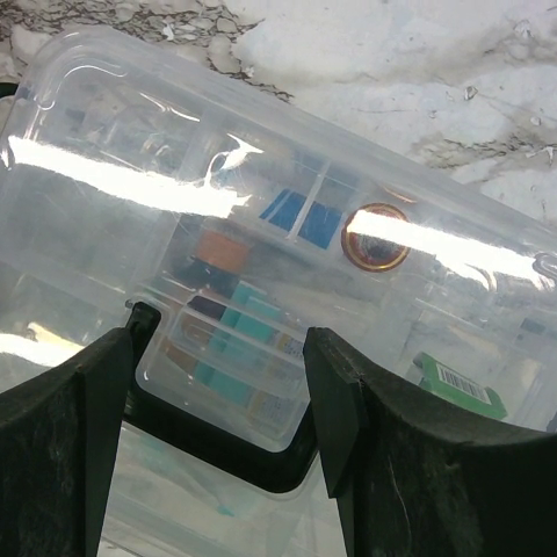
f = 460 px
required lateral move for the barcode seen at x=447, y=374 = Right.
